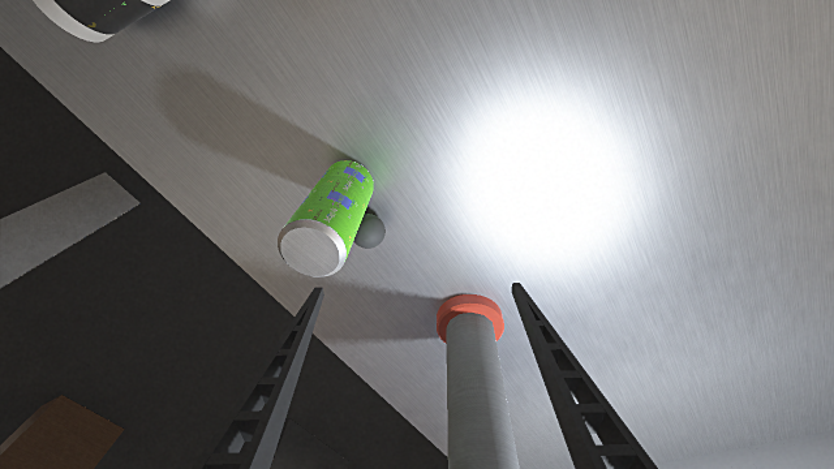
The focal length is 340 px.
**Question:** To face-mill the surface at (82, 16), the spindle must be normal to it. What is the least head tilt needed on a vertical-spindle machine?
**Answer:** About 38 degrees

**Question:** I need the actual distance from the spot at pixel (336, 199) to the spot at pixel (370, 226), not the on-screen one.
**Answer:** About 8.5 centimetres

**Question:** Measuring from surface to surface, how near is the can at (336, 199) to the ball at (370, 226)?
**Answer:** About 0.8 centimetres

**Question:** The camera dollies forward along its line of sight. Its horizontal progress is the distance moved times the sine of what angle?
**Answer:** About 32 degrees

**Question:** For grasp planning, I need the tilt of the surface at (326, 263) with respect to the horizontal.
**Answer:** About 1 degree

